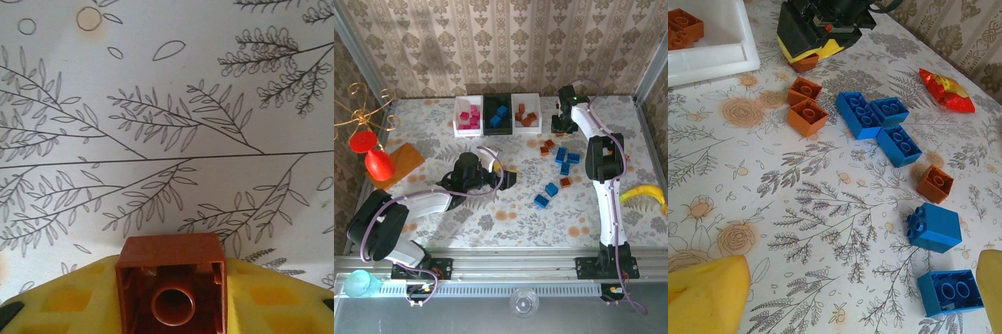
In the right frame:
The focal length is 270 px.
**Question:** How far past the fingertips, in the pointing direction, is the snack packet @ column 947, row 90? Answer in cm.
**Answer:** About 39.6 cm.

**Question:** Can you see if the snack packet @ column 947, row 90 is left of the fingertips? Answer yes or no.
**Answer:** No.

